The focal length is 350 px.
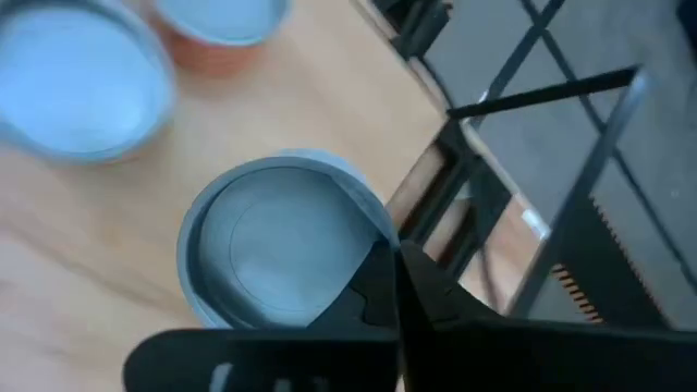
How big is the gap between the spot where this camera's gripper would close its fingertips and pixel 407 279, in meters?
0.030

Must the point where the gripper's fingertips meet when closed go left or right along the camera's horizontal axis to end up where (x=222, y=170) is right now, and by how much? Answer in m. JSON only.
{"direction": "left", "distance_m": 0.086}

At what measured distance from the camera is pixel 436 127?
0.924 feet

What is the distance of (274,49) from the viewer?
0.221m

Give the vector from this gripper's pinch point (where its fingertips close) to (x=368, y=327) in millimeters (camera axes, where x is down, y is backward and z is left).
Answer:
(3, 50, 8)

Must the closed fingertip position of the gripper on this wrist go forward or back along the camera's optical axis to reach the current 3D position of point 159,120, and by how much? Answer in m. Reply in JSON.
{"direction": "forward", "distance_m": 0.033}

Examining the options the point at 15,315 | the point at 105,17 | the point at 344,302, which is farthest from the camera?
the point at 15,315

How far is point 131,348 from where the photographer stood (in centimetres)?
22.6

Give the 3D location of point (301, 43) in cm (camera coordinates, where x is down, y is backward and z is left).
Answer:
(-10.1, -22.8, 3.2)

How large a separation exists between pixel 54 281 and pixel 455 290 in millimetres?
241

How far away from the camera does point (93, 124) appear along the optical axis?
133mm

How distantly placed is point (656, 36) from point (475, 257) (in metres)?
2.398

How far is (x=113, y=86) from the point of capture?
0.135 metres

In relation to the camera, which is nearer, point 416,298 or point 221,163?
point 416,298

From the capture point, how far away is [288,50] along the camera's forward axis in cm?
22.4

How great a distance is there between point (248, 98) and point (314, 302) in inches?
5.62

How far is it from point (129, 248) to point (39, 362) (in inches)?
3.05

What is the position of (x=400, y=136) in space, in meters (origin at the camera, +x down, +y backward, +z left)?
(-0.046, -0.266, -0.037)

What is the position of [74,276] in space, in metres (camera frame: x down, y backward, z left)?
(0.047, -0.212, 0.168)

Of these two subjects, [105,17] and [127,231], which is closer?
[105,17]

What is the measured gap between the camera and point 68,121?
5.11 inches

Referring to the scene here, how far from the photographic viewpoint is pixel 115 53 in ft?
0.441

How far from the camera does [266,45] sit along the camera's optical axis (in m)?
0.218

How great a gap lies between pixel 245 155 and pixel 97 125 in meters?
0.087

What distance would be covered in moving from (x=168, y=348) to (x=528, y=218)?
1.345ft

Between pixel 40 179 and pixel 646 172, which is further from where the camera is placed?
pixel 646 172

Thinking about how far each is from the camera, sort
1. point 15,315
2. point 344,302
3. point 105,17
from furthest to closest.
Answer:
1. point 15,315
2. point 105,17
3. point 344,302
